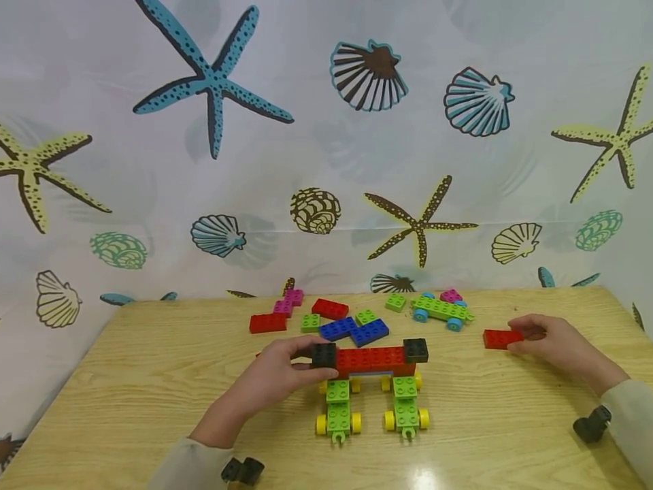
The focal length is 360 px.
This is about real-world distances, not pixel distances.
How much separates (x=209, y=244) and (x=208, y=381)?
25.0 cm

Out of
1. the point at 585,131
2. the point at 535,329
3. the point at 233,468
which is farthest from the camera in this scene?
the point at 535,329

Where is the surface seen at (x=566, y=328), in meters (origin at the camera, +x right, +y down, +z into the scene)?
(0.365, 0.141, 0.509)

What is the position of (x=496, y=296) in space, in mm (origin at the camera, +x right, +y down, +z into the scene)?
(349, 118, 703)

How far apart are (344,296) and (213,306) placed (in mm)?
259

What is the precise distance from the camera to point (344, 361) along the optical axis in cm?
51.0

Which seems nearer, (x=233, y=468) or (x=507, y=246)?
(x=233, y=468)

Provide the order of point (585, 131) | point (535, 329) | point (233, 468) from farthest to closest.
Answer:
1. point (535, 329)
2. point (585, 131)
3. point (233, 468)

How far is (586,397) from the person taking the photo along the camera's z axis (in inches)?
20.35

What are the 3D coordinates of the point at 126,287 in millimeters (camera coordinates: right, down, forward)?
(-380, 91, 754)

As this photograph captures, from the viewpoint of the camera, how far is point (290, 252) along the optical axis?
0.67m

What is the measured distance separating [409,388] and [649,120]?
554 mm

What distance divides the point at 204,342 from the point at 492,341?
51.2 centimetres

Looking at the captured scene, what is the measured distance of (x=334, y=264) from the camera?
689 mm

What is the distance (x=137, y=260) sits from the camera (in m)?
0.71

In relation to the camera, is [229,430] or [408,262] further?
[408,262]

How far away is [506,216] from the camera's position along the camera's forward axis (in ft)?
1.93

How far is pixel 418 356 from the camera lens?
489 millimetres

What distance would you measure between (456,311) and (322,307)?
0.25m

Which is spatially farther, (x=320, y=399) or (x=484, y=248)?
(x=484, y=248)

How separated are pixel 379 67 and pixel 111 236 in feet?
1.74

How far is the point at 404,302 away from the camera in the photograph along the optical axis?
0.69 metres

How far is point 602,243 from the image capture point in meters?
0.62
